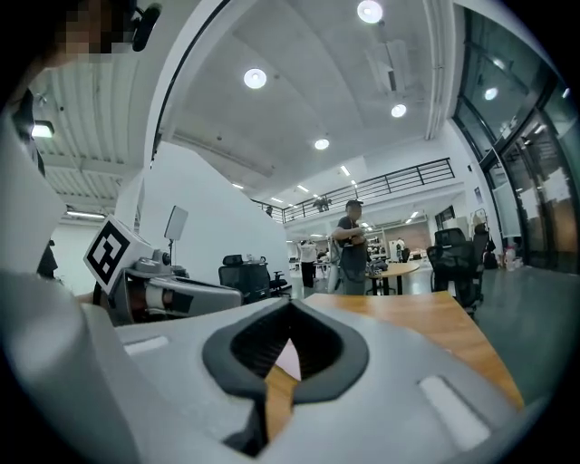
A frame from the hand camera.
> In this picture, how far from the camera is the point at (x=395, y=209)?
roughly 4.45m
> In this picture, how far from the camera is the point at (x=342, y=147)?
roughly 5.23m
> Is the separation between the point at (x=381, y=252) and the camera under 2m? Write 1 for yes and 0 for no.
0
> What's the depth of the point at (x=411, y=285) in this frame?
roughly 2.83m
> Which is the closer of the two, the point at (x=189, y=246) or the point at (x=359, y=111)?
the point at (x=189, y=246)
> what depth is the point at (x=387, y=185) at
roughly 4.33m
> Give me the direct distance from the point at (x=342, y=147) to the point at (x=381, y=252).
roughly 4.66m
